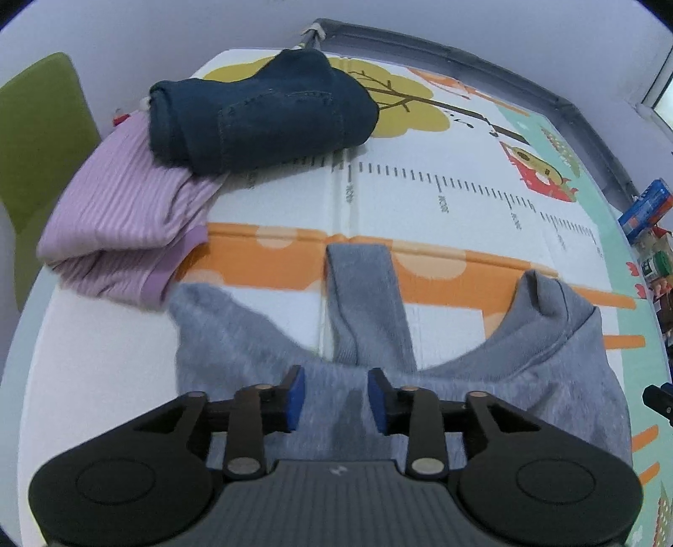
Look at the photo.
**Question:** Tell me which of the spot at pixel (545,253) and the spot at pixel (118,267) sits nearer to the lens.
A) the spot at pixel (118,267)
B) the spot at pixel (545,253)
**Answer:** A)

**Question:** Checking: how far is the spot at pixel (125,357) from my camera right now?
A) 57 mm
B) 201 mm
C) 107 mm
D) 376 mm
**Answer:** B)

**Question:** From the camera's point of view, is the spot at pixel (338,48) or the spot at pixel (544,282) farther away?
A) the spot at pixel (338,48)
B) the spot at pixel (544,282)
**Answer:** A)

